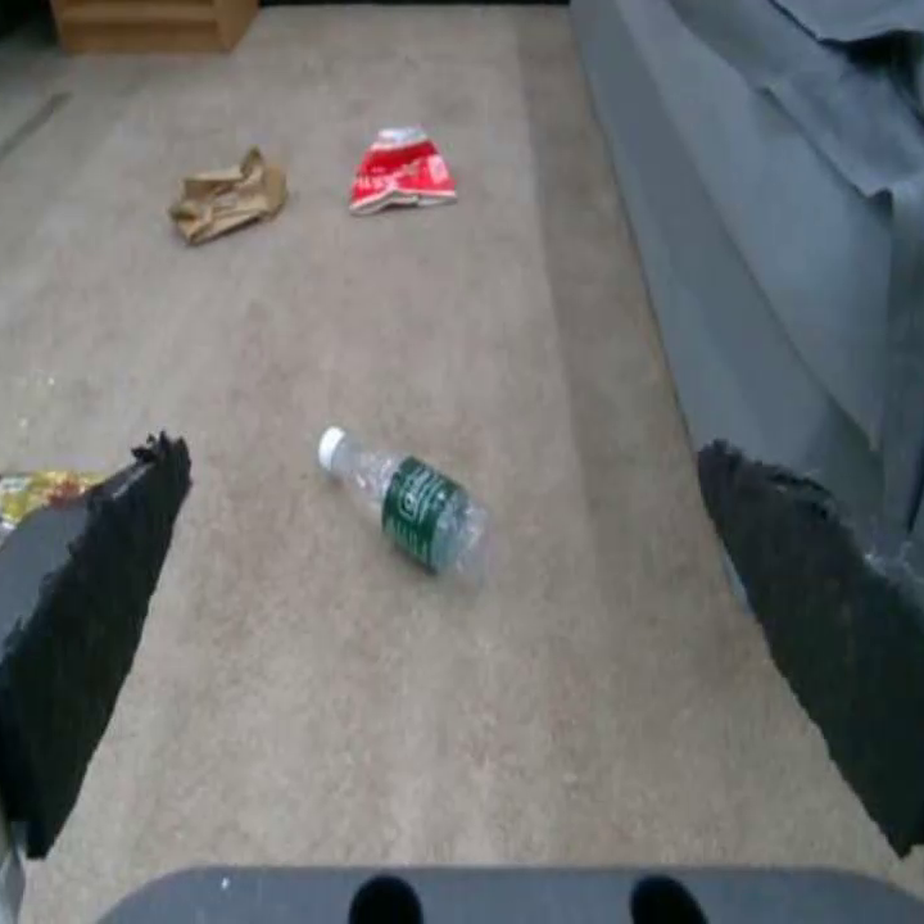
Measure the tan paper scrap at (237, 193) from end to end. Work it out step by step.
True size ≈ 17.7 cm
Edge pixels: (172, 223), (282, 173)
Size in pixels = √((282 - 172)² + (223 - 173)²) = 121 px
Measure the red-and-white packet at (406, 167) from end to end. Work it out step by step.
True size ≈ 14.7 cm
Edge pixels: (355, 174), (446, 162)
Size in pixels = √((446 - 355)² + (174 - 162)²) = 92 px
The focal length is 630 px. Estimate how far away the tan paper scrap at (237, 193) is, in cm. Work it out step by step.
Distance from the camera = focal length × true size / size in pixels = 630 × 17.7 / 121 = 92.2 cm
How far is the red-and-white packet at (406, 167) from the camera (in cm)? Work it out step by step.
Distance from the camera = focal length × true size / size in pixels = 630 × 14.7 / 92 = 100.7 cm
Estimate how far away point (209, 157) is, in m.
1.10
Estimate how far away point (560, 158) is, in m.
1.06
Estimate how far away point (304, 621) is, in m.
0.54
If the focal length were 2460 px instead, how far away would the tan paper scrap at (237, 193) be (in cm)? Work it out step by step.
Distance from the camera = focal length × true size / size in pixels = 2460 × 17.7 / 121 = 359.9 cm
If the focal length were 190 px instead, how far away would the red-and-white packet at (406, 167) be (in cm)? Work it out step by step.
Distance from the camera = focal length × true size / size in pixels = 190 × 14.7 / 92 = 30.4 cm
